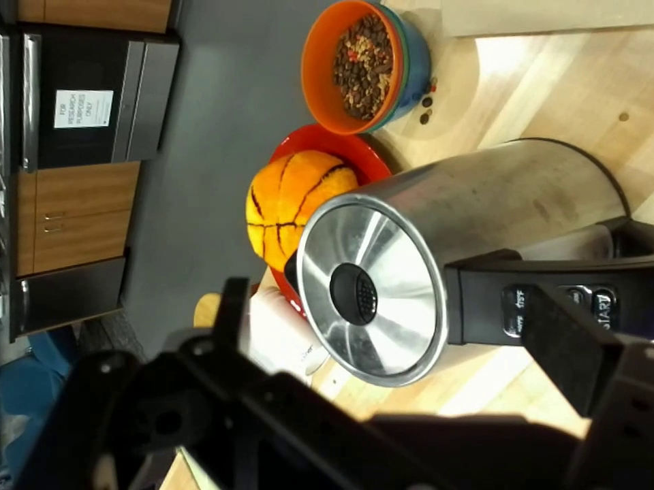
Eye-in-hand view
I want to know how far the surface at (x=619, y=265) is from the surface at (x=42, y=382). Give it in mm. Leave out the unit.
5649

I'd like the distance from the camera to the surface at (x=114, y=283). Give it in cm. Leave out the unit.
413.8

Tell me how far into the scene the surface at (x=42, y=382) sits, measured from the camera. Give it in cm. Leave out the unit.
484.4

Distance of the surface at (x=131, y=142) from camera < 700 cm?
yes

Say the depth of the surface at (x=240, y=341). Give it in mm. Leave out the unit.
125

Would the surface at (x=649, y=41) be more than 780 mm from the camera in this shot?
no

